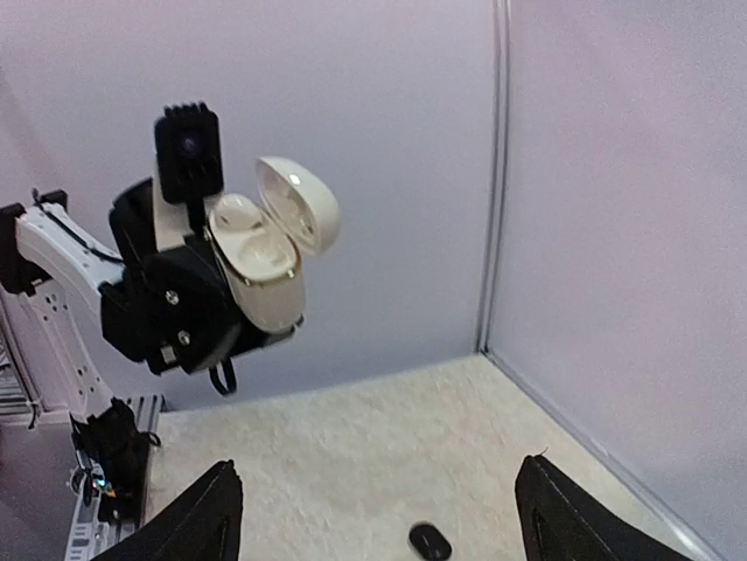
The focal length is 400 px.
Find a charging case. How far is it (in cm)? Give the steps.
Position in the image: (260, 242)
Endpoints: (237, 304), (299, 166)
Size in the image = sqrt((299 - 237)**2 + (304 - 166)**2) = 151 px
Real size ~ 5.2 cm
Depth = focal length * real size / size in the image = 400 * 5.2 / 151 = 13.8 cm
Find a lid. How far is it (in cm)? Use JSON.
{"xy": [297, 198], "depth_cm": 12.7}
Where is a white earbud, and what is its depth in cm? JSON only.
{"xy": [237, 215], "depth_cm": 13.3}
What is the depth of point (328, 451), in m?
0.61
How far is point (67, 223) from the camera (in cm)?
35.2
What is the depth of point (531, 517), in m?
0.08
